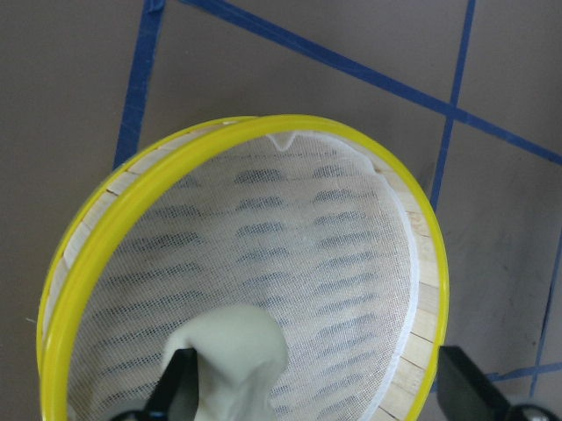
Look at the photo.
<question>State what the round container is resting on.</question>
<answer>The round container is on a grey surface marked with blue lines.</answer>
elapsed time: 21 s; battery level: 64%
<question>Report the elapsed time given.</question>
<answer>The elapsed time is 21 s.</answer>
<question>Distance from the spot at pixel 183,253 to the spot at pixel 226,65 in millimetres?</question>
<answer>106</answer>
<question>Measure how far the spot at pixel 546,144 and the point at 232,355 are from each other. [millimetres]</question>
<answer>407</answer>
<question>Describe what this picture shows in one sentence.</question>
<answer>A round, yellow-rimmed container with a mesh-like patterned bottom sits on a grey surface with blue lines, with a blurry pale object and dark gripper parts in the foreground.</answer>
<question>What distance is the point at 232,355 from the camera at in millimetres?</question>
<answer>168</answer>
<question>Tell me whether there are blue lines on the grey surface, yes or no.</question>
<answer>Yes, there are.</answer>
